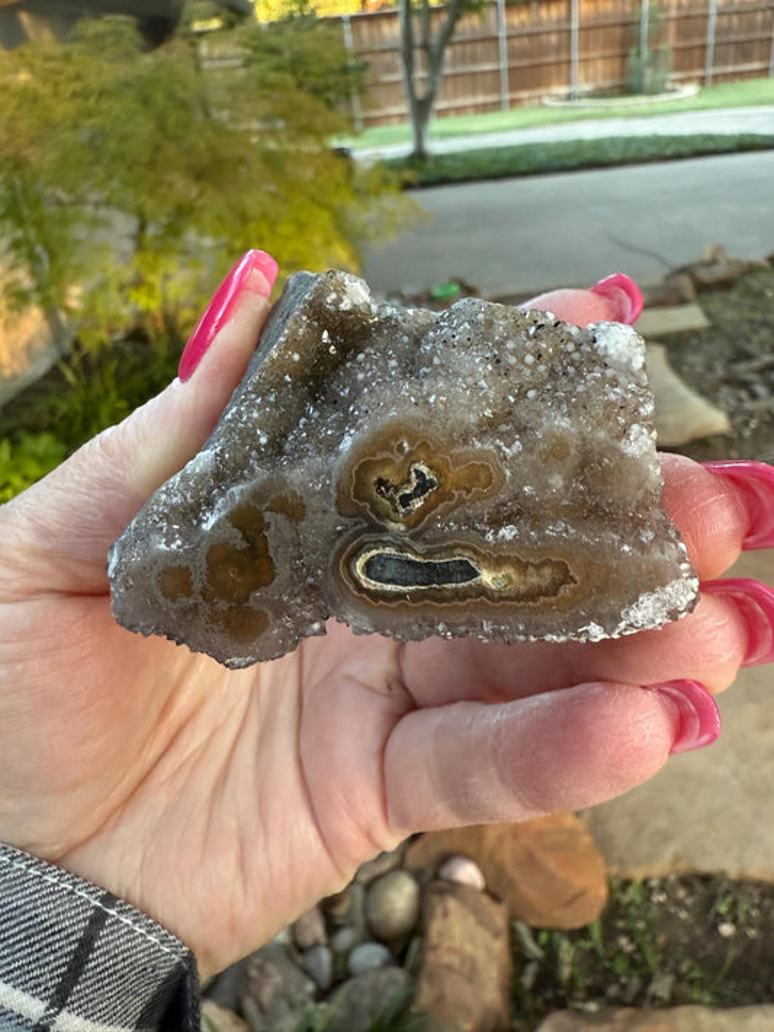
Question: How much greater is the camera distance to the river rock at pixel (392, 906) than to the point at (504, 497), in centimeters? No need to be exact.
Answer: Approximately 38 centimeters.

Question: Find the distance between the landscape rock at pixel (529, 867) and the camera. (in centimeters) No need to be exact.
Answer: Its depth is about 82 centimeters.

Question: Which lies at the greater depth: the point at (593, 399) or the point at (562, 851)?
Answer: The point at (562, 851) is the more distant one.

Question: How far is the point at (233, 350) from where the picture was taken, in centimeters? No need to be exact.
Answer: 49 centimeters from the camera.

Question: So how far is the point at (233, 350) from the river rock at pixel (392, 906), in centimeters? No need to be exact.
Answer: I'd say 47 centimeters.

